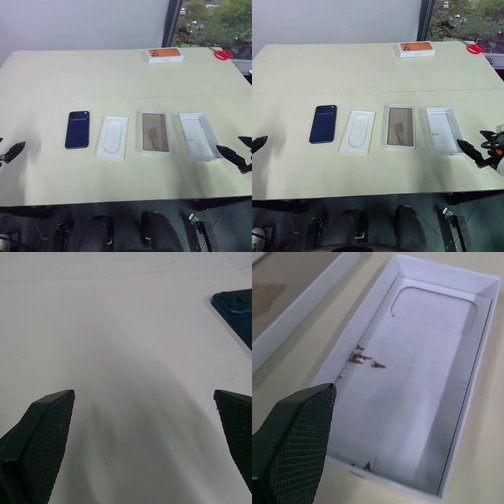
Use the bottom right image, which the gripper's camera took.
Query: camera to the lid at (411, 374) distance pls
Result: Measured from the camera, the lid at (411, 374) is 20.1 cm away.
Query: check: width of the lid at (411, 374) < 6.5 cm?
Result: no
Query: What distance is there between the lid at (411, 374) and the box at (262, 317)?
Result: As the crow flies, the lid at (411, 374) to the box at (262, 317) is 13.3 cm.
